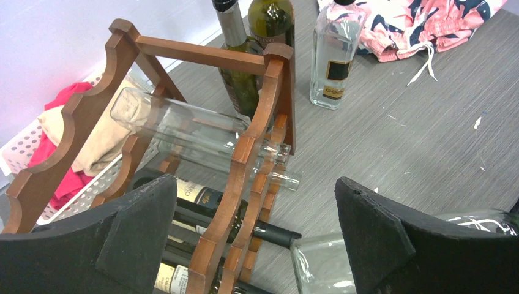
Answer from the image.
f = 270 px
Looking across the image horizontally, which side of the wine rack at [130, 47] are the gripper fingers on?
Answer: right
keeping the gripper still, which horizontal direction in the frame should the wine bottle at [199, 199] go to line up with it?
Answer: right
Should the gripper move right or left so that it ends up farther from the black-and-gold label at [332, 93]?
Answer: left
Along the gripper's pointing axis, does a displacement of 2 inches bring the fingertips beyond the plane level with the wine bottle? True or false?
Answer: false
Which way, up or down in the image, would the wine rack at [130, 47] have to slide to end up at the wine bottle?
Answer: down
